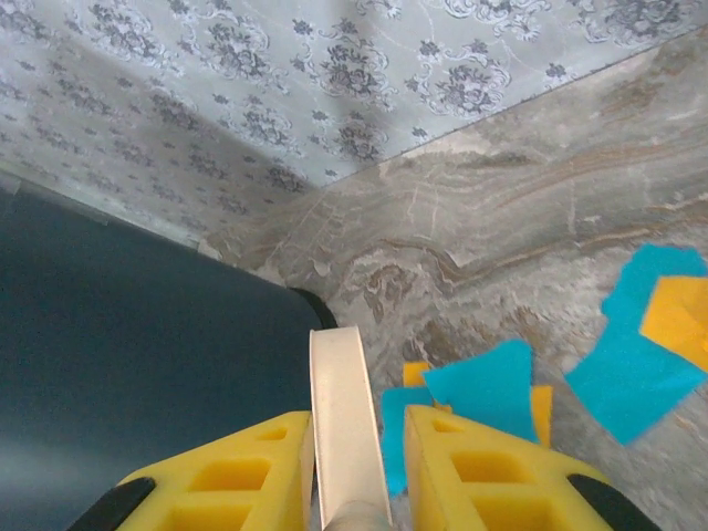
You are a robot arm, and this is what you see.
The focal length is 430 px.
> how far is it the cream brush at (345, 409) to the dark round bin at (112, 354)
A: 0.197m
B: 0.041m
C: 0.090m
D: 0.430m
A
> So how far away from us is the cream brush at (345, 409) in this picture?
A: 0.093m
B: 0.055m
A
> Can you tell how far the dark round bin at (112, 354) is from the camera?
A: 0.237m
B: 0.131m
A
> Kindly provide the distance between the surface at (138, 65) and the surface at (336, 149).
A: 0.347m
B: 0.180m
B
